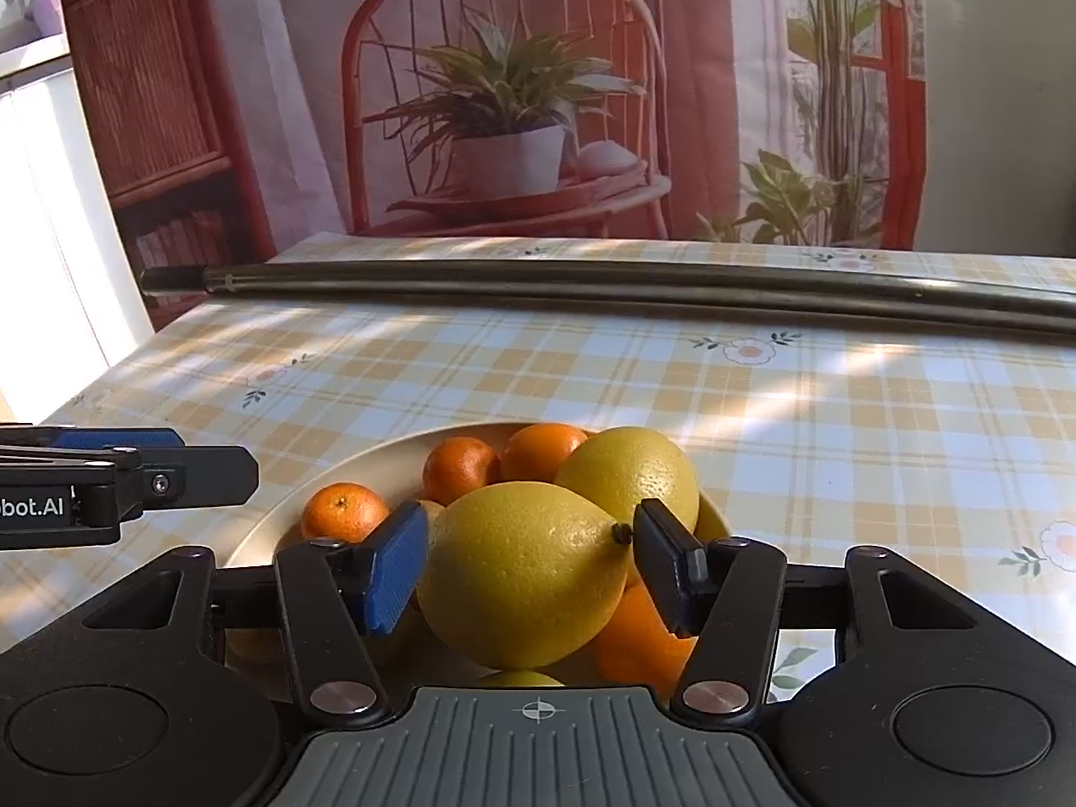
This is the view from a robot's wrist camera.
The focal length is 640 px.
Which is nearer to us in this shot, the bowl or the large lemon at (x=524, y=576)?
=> large lemon
